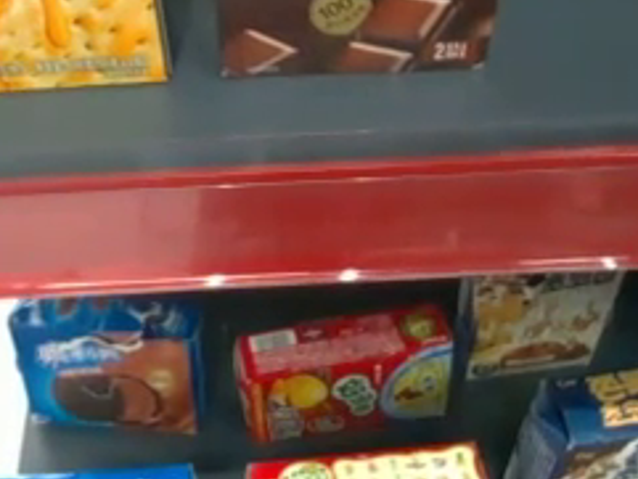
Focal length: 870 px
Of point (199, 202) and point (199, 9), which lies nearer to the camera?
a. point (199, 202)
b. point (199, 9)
a
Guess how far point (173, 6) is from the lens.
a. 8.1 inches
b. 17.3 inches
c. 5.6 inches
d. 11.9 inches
d
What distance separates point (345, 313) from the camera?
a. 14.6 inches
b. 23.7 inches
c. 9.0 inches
b
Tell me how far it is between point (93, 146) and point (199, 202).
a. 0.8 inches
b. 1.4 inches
b
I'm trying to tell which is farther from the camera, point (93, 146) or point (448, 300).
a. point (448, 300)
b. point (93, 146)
a
